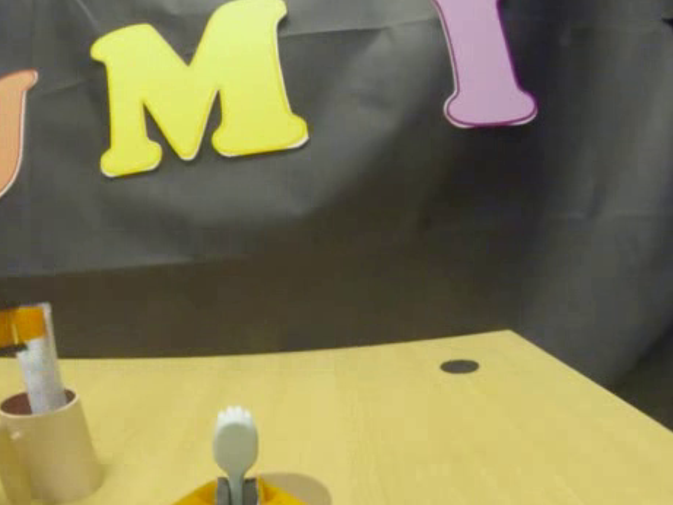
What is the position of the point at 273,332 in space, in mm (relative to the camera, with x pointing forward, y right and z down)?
(709, -94, 139)

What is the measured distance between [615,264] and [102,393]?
0.78m

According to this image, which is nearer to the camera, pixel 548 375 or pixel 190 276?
pixel 548 375

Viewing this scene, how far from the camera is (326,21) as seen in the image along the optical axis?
2.222 feet

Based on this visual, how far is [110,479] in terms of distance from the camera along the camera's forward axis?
32.2 centimetres

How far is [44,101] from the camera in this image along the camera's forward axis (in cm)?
71.0

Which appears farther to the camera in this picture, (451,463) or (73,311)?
(73,311)

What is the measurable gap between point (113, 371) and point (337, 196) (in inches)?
17.63

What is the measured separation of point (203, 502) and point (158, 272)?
630 mm

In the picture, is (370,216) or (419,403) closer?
(419,403)

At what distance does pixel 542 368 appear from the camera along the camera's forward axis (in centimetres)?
54.4

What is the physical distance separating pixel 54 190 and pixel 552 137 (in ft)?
2.69

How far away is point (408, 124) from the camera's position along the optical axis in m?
0.66

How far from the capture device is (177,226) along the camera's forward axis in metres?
0.69

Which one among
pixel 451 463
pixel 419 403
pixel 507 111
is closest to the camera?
pixel 451 463

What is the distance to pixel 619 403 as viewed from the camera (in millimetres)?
415

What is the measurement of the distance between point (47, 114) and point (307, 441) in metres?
0.76

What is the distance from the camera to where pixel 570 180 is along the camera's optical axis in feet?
2.16

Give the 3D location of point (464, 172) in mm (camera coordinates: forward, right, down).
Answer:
(669, 192, -132)

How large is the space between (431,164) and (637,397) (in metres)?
0.57

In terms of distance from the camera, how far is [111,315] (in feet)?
2.30

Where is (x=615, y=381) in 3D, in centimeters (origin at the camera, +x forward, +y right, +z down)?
(66.4, 48.1, 22.9)

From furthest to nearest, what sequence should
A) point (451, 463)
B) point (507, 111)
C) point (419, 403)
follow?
1. point (507, 111)
2. point (419, 403)
3. point (451, 463)
